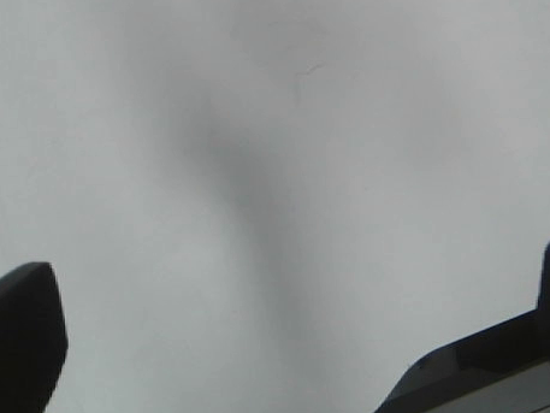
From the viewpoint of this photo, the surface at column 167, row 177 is 31.0 centimeters away.
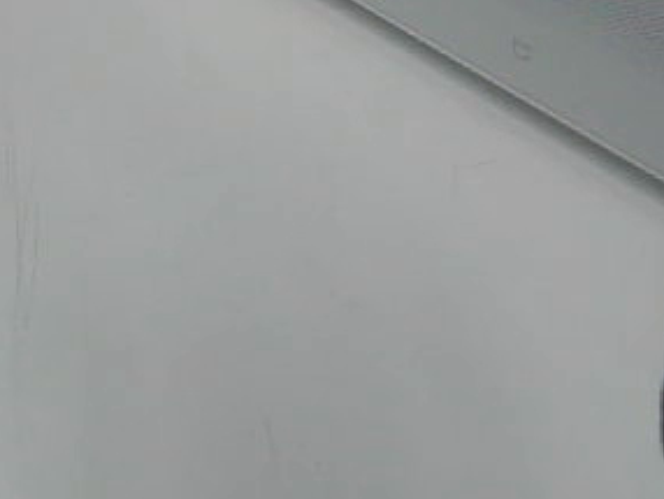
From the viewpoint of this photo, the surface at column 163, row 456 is 38.6 centimeters away.
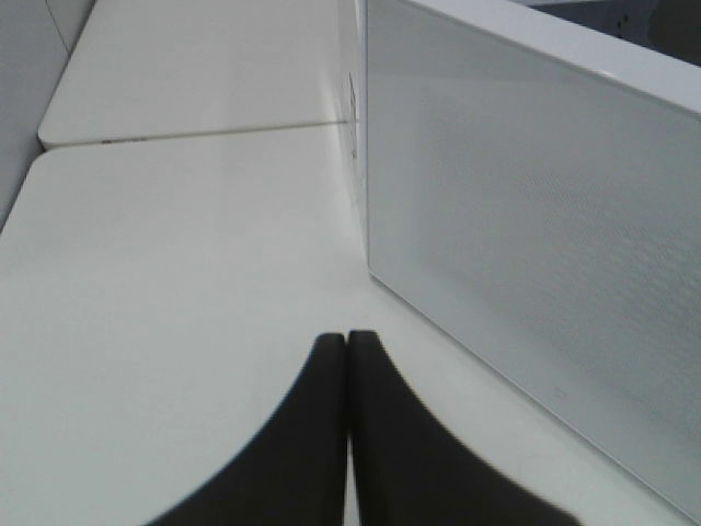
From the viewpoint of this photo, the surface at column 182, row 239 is 50.8 centimeters away.
